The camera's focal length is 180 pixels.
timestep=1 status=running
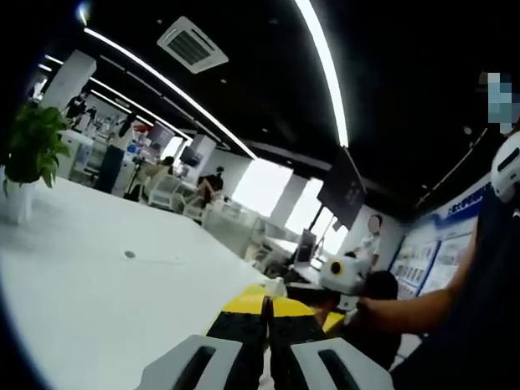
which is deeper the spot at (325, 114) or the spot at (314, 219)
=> spot at (325, 114)
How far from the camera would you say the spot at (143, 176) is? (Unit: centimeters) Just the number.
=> 274
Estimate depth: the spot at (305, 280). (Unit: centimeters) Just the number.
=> 86
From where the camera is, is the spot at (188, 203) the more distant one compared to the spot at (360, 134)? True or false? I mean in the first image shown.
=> true
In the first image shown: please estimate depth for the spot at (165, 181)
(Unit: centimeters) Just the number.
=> 249
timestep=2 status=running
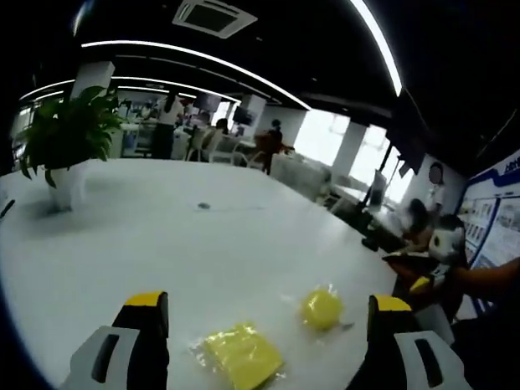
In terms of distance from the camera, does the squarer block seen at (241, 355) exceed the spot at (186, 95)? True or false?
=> false
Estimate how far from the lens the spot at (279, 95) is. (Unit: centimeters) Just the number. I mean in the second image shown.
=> 526
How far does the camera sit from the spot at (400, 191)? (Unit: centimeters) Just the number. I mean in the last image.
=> 312
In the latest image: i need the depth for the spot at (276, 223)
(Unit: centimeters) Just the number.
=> 61
